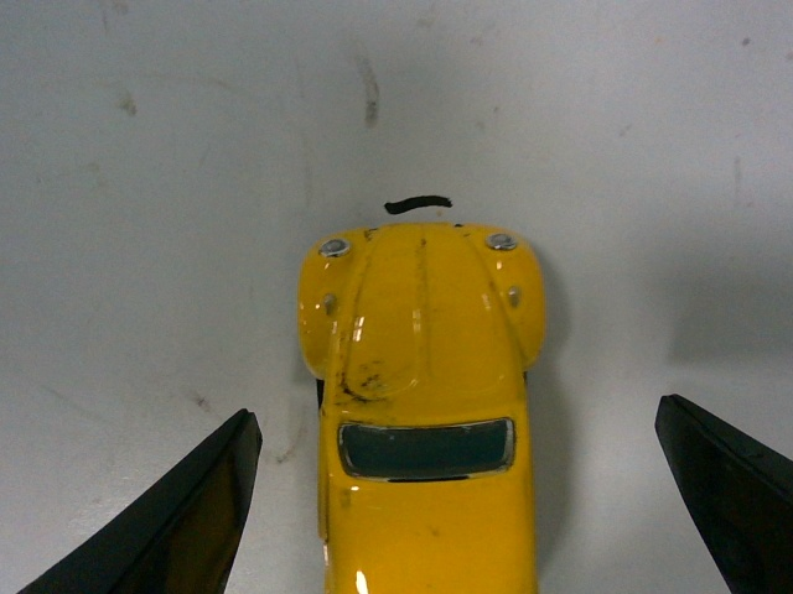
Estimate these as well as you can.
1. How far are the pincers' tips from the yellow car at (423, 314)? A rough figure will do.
approx. 3 cm
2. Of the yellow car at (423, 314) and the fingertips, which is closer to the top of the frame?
the yellow car at (423, 314)
